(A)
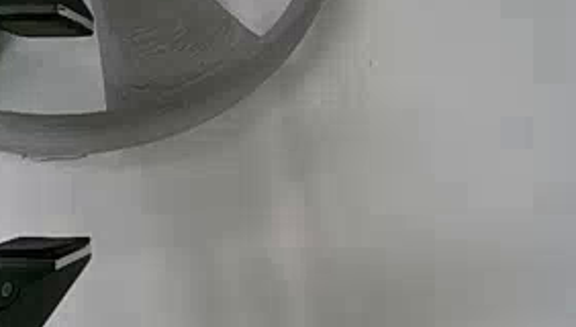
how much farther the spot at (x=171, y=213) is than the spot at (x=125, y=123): 0.040 m
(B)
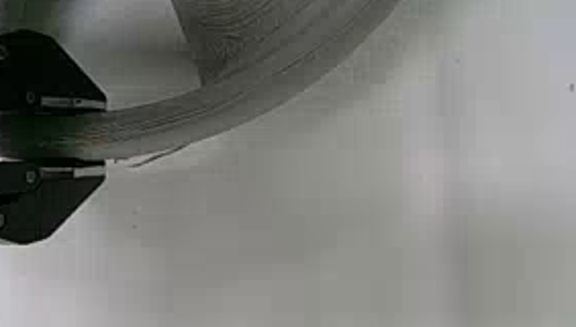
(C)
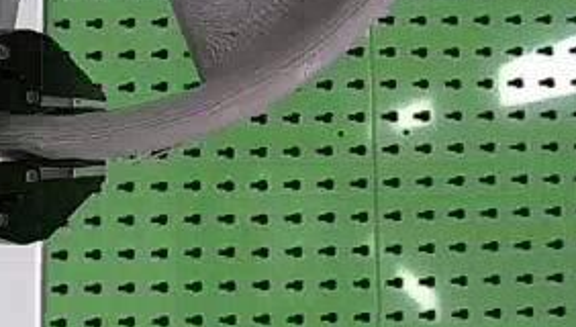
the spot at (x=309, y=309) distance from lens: 0.666 m
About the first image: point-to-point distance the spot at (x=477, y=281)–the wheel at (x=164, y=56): 0.225 m
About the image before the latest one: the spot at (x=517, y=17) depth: 0.196 m
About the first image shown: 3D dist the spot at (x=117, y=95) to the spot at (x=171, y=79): 0.028 m
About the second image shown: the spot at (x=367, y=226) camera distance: 0.187 m
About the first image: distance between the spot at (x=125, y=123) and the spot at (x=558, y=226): 0.273 m
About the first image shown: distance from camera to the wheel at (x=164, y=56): 0.231 m
